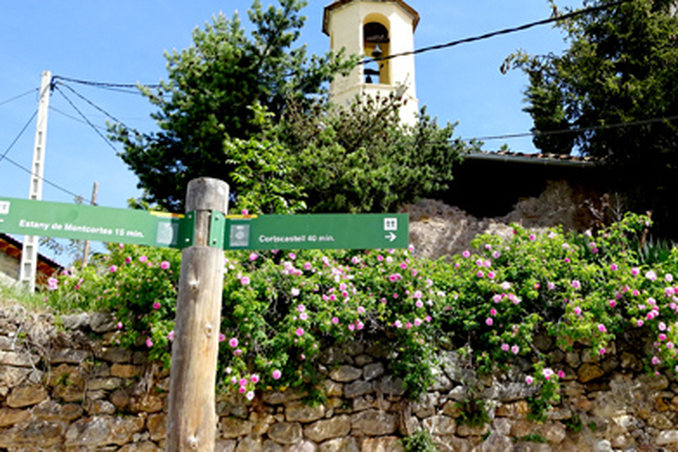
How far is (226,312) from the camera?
6.15 metres

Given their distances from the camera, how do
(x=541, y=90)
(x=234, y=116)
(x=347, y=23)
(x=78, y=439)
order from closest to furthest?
(x=78, y=439)
(x=234, y=116)
(x=541, y=90)
(x=347, y=23)

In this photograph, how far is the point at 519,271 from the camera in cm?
680

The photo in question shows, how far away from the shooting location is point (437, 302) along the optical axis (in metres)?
6.47

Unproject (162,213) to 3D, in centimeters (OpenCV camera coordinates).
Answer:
(-90, -6, 417)

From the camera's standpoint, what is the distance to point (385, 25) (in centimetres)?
1494

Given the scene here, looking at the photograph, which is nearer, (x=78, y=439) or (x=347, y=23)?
(x=78, y=439)

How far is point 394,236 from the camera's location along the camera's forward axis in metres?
4.07

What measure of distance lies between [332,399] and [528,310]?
1854 mm

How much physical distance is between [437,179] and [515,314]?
4522mm

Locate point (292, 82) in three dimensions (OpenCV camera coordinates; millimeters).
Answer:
(-599, -1884, 10408)

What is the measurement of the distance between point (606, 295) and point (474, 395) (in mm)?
1485

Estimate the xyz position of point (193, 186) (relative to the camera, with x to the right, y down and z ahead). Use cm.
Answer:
(-73, -20, 408)

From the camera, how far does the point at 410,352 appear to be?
20.6ft

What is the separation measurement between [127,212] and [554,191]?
914 cm

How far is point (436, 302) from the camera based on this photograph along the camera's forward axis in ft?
21.2

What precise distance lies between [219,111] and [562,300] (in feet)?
17.2

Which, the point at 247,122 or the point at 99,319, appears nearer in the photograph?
the point at 99,319

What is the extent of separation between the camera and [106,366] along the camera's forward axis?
250 inches

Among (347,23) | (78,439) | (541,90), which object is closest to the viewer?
(78,439)

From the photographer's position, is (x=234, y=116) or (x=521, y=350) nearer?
(x=521, y=350)

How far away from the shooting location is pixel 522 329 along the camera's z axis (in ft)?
20.9

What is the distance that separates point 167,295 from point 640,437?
160 inches
